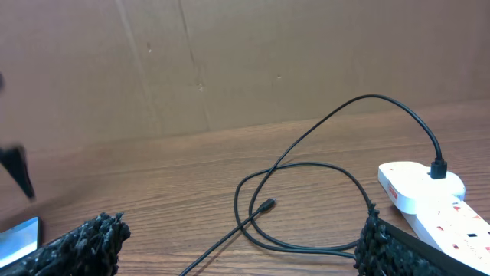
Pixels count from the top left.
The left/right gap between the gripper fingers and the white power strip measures 21.3 cm to the right.
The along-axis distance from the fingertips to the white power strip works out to 12.2 cm.
